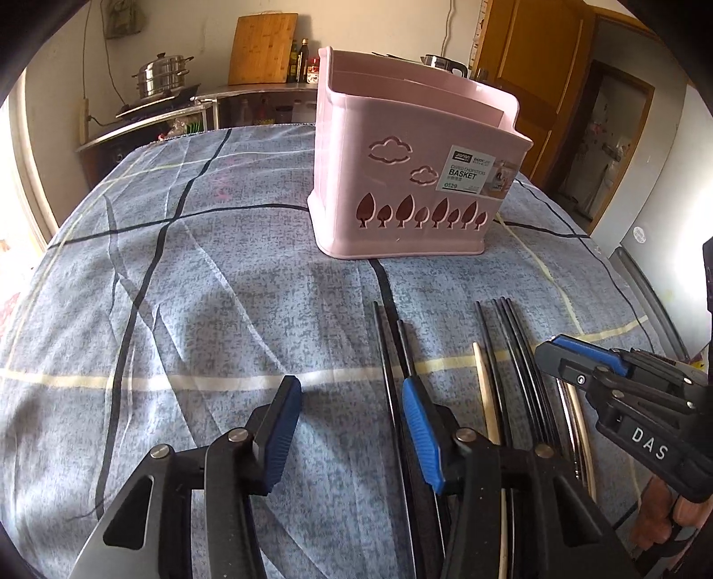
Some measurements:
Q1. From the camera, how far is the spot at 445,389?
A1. 13.3 centimeters

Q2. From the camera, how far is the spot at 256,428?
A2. 8.2 centimeters

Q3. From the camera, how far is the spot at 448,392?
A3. 13.2 centimeters

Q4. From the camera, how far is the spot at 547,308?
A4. 18.4 centimeters

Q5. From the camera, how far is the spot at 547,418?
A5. 12.5 centimeters

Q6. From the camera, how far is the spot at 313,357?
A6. 13.5 centimeters

